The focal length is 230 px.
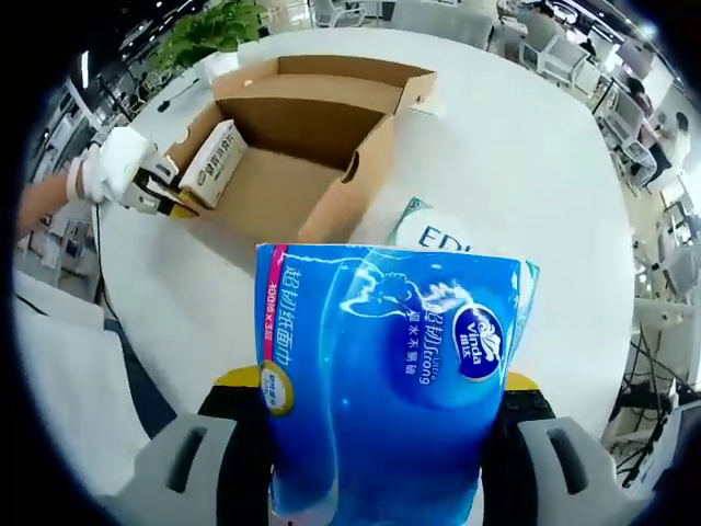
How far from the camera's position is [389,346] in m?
0.063

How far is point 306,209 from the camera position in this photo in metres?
0.254

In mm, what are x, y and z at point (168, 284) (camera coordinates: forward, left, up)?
(243, 287, -24)

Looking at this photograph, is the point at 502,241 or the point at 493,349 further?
the point at 502,241

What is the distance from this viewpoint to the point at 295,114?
0.224 metres

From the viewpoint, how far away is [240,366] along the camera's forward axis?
0.684 ft

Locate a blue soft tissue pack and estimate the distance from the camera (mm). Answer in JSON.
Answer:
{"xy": [385, 363], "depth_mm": 62}

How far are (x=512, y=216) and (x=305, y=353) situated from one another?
0.285 meters

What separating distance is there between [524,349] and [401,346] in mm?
221

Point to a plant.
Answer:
(208, 33)

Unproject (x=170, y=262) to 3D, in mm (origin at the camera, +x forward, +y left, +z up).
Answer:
(253, 292, 8)

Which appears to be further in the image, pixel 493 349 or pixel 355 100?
pixel 355 100

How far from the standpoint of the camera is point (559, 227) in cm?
23.7

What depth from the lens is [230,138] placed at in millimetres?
247

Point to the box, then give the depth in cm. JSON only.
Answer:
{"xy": [328, 104], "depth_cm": 19.8}

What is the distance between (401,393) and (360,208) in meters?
0.199

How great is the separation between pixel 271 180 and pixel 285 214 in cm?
6.4

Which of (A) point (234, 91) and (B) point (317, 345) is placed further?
(A) point (234, 91)

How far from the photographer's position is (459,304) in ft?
0.207

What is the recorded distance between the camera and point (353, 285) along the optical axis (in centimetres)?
6.7
